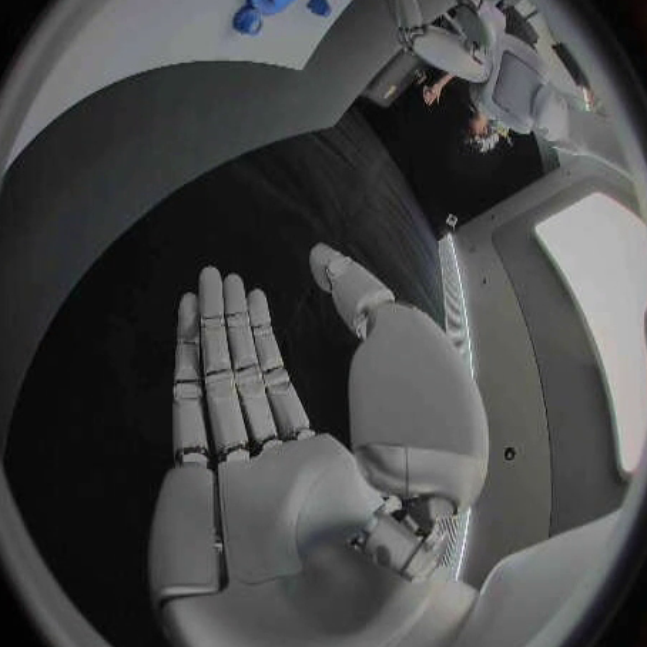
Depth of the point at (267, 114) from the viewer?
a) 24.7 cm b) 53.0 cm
a)
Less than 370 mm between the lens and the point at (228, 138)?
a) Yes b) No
a)
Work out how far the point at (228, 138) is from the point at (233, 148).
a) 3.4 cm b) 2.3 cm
a)
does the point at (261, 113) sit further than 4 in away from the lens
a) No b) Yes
b)
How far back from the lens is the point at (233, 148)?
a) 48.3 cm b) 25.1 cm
b)
